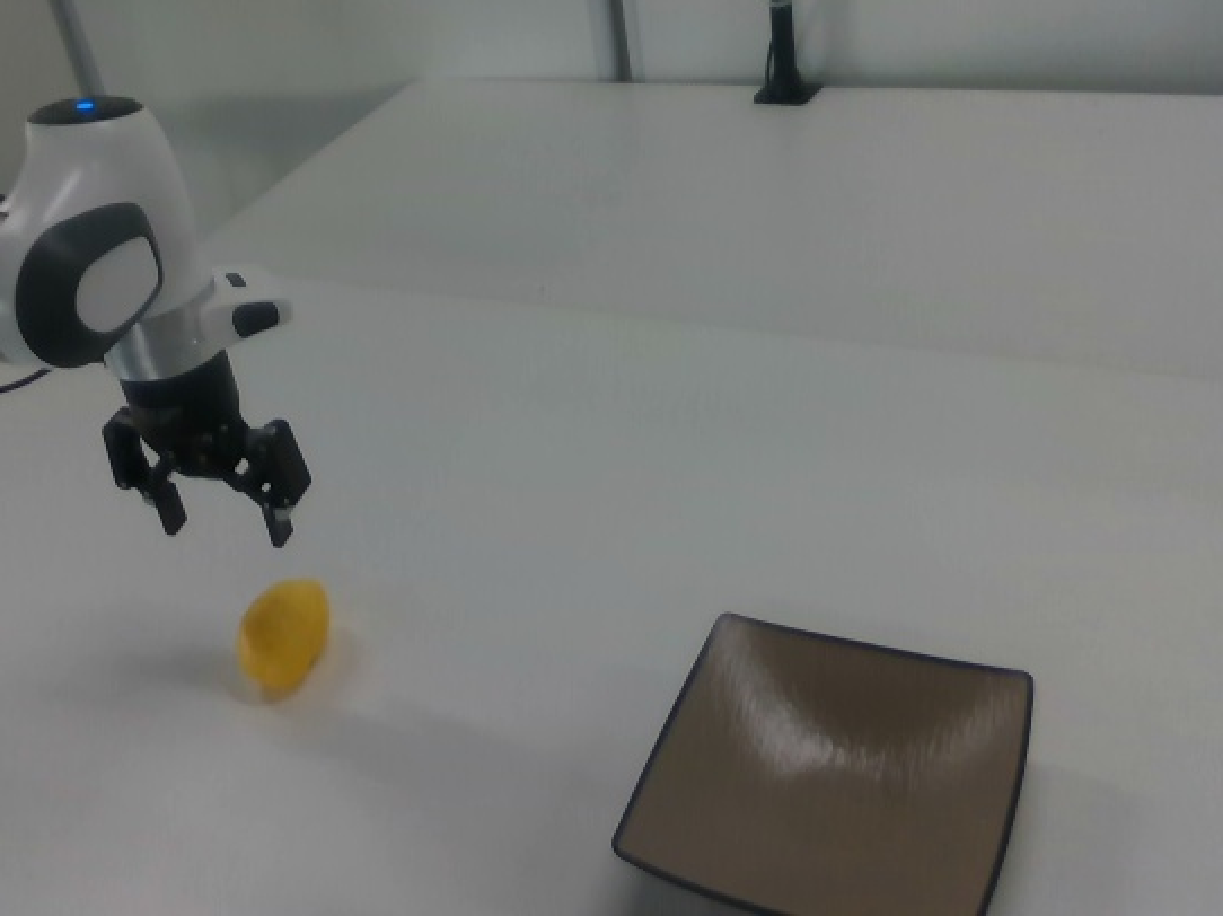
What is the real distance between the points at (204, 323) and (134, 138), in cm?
13.4
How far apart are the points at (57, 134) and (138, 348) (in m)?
0.151
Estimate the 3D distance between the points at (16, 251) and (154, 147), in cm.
12.0
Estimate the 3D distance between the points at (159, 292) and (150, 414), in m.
0.099
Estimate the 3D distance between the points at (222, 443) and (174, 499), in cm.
10.4
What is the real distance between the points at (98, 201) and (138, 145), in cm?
4.8
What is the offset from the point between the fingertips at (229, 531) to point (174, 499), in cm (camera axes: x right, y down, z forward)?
-4.3, -2.3, 0.7
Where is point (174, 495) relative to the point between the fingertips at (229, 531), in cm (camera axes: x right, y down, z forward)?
-4.3, -2.7, 0.6
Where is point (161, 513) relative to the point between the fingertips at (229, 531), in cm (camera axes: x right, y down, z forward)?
-5.0, -1.4, -0.5
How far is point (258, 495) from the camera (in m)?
0.985
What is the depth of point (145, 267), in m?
0.831
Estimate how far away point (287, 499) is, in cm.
97.6
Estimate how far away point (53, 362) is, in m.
0.800
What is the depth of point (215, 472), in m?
0.978
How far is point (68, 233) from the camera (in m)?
0.789
